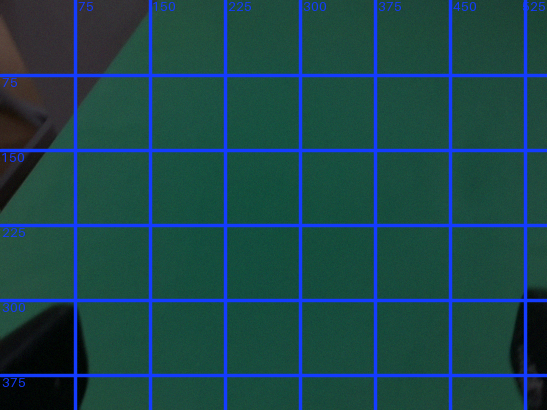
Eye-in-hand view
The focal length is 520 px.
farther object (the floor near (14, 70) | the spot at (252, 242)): the floor near (14, 70)
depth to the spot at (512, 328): 10 centimetres
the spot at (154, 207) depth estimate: 40 centimetres
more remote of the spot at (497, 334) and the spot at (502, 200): the spot at (502, 200)
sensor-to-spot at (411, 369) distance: 34 centimetres
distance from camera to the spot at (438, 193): 41 centimetres
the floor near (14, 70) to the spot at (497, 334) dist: 133 centimetres
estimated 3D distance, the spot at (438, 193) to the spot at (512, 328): 32 centimetres
